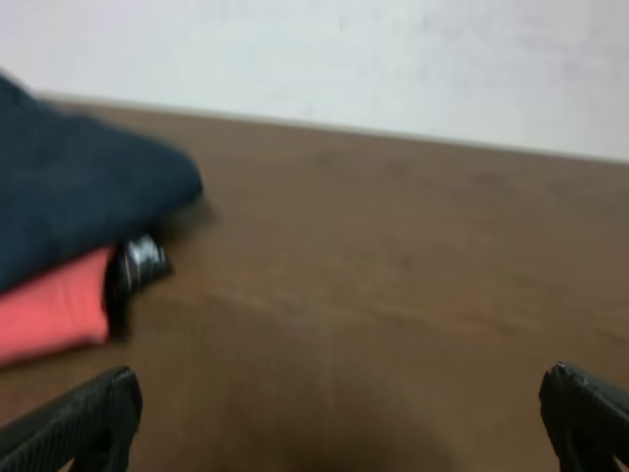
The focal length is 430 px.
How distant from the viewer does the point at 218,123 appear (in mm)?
577

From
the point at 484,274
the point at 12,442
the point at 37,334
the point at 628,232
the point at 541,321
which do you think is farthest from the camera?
the point at 628,232

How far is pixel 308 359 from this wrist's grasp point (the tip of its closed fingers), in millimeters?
194

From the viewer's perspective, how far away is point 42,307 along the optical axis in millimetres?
245

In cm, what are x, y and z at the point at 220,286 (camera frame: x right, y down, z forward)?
(-7.1, 3.9, 33.3)

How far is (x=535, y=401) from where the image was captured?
264 mm

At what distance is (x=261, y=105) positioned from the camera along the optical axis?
22.87 inches

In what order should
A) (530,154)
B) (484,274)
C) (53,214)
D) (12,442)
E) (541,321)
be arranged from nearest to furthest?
1. (12,442)
2. (53,214)
3. (541,321)
4. (484,274)
5. (530,154)

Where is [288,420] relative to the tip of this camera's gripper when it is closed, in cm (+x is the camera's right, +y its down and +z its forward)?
(-2.0, 7.3, 15.3)

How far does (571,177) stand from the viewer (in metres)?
0.52

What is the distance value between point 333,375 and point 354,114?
0.40 m

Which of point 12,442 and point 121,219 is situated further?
point 121,219

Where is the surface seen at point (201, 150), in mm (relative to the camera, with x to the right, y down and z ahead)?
(-133, -102, 514)

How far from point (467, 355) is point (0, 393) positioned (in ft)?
0.95

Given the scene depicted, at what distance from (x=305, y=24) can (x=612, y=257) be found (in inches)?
16.81

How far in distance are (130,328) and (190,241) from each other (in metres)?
0.10

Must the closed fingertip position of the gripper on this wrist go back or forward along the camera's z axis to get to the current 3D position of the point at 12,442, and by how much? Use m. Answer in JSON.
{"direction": "back", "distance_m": 0.030}

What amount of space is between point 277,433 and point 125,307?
0.478ft

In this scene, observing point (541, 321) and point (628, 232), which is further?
point (628, 232)

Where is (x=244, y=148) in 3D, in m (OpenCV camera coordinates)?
(-0.084, -0.106, 0.525)

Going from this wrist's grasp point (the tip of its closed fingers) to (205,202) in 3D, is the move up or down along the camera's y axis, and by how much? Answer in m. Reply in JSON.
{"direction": "up", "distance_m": 0.067}

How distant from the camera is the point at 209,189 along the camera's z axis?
0.44m

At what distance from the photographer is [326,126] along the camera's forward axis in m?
0.59

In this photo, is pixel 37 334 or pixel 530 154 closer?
pixel 37 334

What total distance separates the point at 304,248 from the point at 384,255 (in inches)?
2.79

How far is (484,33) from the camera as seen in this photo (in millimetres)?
498

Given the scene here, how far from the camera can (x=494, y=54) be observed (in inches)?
20.06
